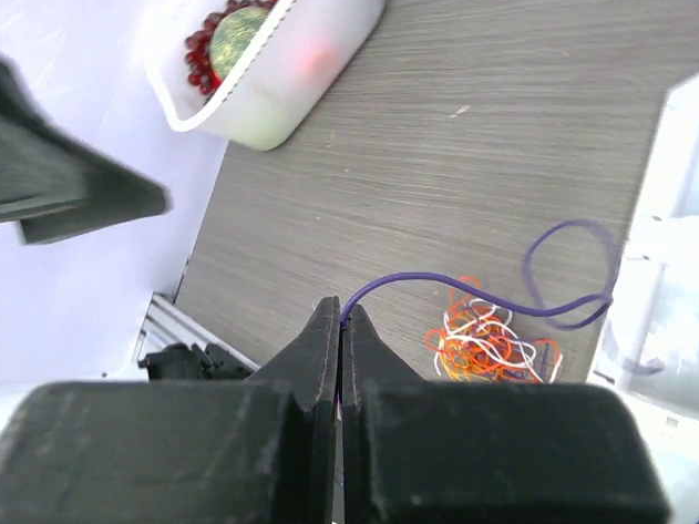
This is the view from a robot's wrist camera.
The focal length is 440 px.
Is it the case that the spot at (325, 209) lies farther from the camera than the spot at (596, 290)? Yes.
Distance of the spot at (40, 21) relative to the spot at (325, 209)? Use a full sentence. The distance from the spot at (325, 209) to the spot at (40, 21) is 46.4 cm.
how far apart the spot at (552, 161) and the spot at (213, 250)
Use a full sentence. The straight-line distance between the spot at (552, 161) and the spot at (213, 250) is 52.3 cm.
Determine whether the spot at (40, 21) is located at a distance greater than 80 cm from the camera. No.
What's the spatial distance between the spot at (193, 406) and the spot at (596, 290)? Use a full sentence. Going straight from the spot at (193, 406) to the spot at (596, 290) covers 39.6 cm.
